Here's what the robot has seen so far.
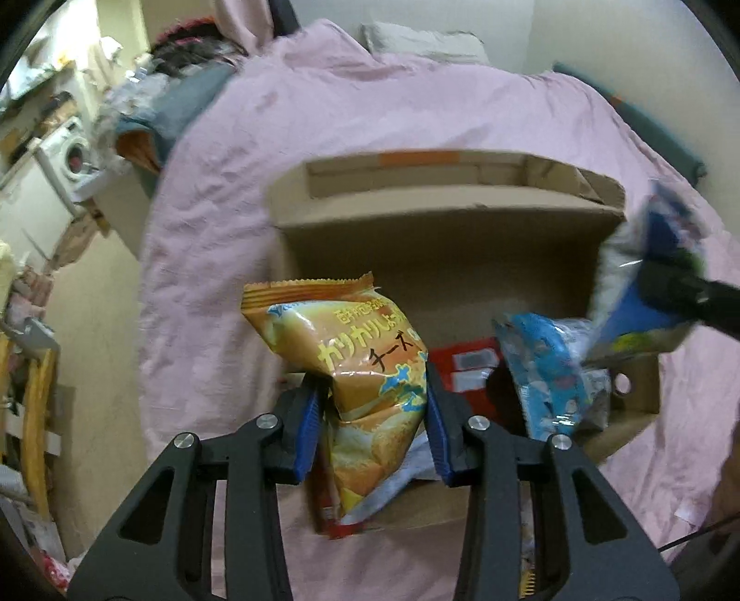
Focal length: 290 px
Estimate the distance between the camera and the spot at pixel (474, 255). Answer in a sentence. Measured from the camera, the spot at pixel (474, 255) is 9.2 inches away.
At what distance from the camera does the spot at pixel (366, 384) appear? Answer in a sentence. The spot at pixel (366, 384) has a depth from the camera of 3.5 inches.
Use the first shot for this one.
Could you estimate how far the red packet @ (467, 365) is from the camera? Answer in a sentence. The camera sees the red packet @ (467, 365) at a depth of 7.6 inches.
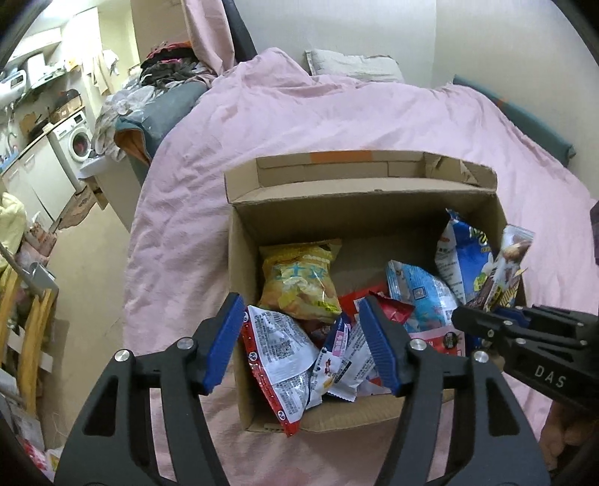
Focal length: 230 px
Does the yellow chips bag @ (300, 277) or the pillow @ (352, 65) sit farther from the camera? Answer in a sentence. Comparing the yellow chips bag @ (300, 277) with the pillow @ (352, 65), the object at greater depth is the pillow.
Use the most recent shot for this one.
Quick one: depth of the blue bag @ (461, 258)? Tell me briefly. The blue bag @ (461, 258) is at a depth of 7.3 inches.
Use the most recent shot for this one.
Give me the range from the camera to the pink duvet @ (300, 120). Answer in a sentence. The camera's distance to the pink duvet @ (300, 120) comes out to 24.5 inches.
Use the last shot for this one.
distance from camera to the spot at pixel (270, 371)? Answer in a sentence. From where the picture was taken, the spot at pixel (270, 371) is about 5.6 inches away.
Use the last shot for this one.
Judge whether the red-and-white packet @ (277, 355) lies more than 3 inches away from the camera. Yes
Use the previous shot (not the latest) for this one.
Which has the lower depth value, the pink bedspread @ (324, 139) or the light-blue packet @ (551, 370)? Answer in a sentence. From the camera's viewpoint, the closer of the pink bedspread @ (324, 139) and the light-blue packet @ (551, 370) is the light-blue packet.
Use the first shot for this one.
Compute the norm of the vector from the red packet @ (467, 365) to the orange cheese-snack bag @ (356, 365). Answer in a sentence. Measured point to point, the red packet @ (467, 365) and the orange cheese-snack bag @ (356, 365) are 5.1 inches apart.
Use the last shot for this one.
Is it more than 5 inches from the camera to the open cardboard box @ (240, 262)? Yes
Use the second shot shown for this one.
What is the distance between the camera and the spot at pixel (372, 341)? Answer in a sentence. Seen from the camera, the spot at pixel (372, 341) lies at a depth of 3.6 inches.
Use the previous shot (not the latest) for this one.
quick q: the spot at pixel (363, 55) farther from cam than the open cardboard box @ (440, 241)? Yes
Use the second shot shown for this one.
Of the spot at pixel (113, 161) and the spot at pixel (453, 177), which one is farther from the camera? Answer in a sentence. Between the spot at pixel (453, 177) and the spot at pixel (113, 161), the one lying at greater depth is the spot at pixel (113, 161).
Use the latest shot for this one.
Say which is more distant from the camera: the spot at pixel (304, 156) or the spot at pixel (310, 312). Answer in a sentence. Of the spot at pixel (304, 156) and the spot at pixel (310, 312), the one with the larger depth is the spot at pixel (304, 156).
